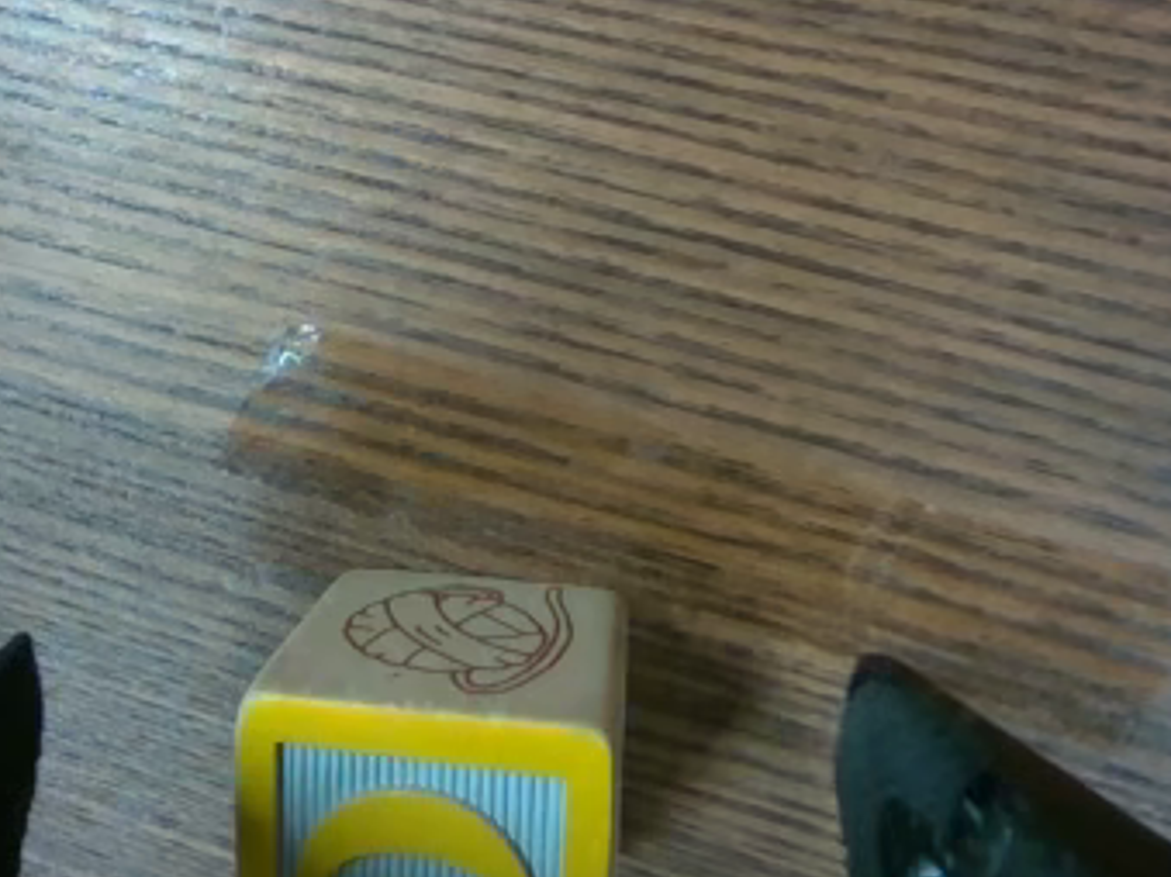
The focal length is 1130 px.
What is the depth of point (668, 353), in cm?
10.7
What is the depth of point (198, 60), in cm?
11.4
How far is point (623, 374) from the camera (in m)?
0.108
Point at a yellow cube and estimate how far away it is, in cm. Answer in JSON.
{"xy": [430, 730], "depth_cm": 8.2}
